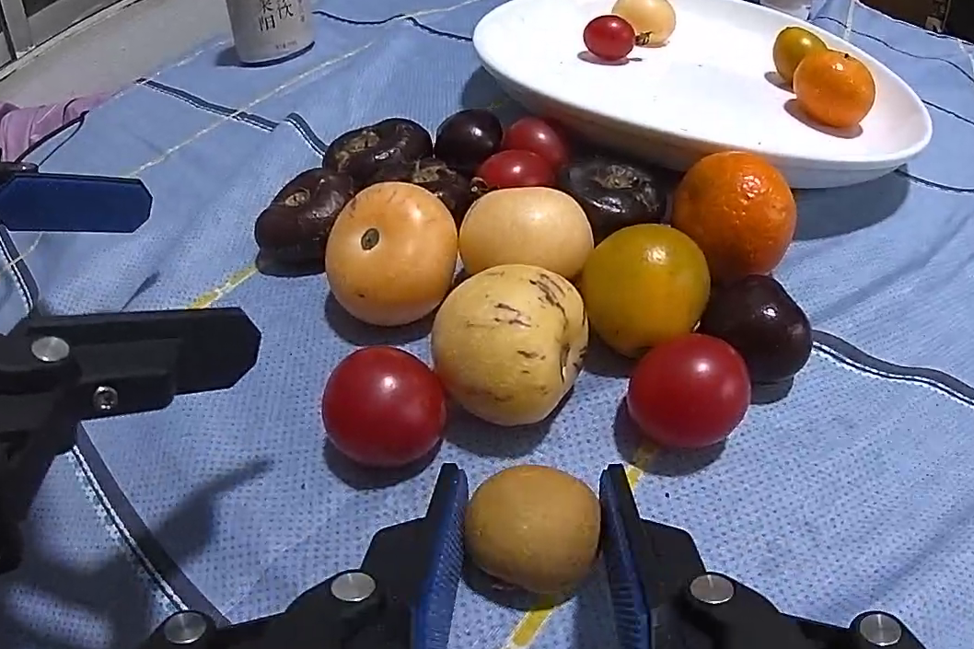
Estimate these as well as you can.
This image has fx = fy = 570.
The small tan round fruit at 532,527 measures 2.9 centimeters across.
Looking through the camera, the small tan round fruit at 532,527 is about 10.7 centimeters away.
